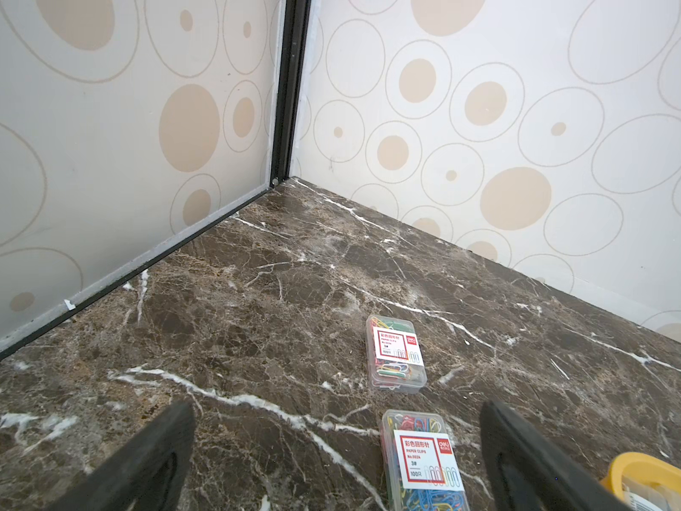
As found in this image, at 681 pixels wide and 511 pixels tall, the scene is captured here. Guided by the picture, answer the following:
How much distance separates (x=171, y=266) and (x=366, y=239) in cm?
27.9

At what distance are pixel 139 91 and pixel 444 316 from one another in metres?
0.426

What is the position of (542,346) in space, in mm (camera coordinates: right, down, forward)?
(262, 111, 377)

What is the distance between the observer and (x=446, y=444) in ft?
0.737

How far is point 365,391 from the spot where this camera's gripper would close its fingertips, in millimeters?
187

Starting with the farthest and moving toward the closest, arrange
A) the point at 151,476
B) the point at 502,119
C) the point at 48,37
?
the point at 502,119
the point at 48,37
the point at 151,476

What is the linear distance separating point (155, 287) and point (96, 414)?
0.122m

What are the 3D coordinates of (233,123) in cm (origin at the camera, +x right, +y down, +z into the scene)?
(-17.1, -19.6, 45.1)

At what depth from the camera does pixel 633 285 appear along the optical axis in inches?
19.51

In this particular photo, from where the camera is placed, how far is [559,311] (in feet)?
1.473

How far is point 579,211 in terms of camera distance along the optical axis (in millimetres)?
476

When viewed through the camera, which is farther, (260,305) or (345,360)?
(260,305)

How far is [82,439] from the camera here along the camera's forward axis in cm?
18.9

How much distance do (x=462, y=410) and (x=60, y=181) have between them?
0.431 meters

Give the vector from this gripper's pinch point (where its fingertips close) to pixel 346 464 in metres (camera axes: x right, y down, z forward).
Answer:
(0.006, 0.099, 0.123)

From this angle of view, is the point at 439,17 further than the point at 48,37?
Yes

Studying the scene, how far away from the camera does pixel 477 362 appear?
329 millimetres

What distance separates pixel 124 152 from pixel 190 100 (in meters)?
0.107

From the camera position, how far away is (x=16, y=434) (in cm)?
18.2

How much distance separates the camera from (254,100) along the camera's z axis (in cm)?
48.0

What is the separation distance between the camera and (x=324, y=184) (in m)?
0.605

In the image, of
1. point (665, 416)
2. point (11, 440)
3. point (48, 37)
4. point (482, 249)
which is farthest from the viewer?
point (482, 249)

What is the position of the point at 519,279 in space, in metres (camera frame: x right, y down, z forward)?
(0.302, 0.039, 0.489)

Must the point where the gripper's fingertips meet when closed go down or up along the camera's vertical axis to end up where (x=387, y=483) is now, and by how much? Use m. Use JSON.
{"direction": "down", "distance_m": 0.107}

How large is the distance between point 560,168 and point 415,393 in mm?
415

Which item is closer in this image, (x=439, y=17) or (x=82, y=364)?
(x=82, y=364)

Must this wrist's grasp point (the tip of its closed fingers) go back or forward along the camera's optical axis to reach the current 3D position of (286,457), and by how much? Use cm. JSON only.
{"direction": "forward", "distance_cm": 11.7}
